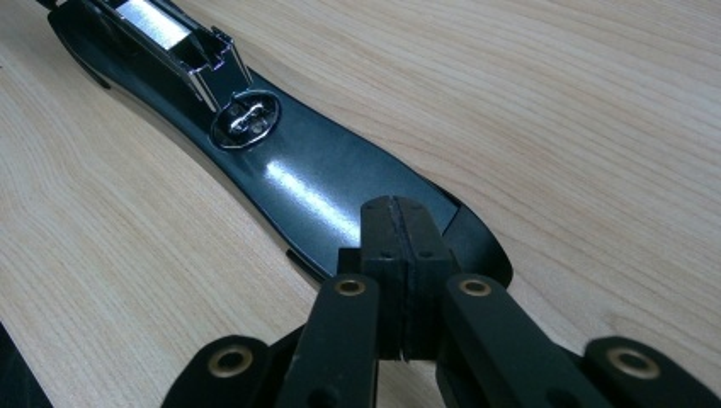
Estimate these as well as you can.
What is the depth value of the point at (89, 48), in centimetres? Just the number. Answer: 16.7
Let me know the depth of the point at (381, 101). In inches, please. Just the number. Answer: 6.3
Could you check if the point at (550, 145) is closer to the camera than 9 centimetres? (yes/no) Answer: No.
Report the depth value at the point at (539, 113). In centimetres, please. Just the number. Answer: 15.0
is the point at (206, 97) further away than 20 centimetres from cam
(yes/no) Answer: No.
